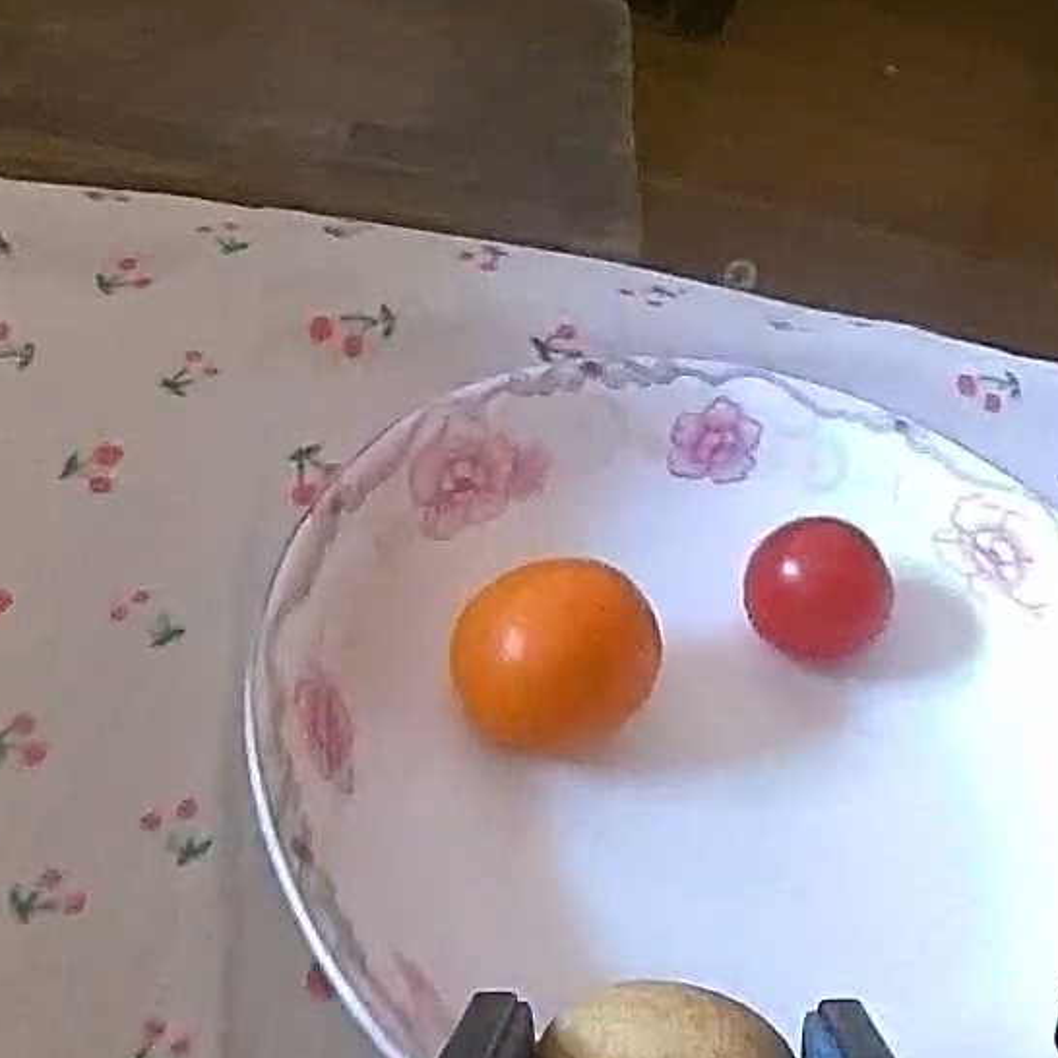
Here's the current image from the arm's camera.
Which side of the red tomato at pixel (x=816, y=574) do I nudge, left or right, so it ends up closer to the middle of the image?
right
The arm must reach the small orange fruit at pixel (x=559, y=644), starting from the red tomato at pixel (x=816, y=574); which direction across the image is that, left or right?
left
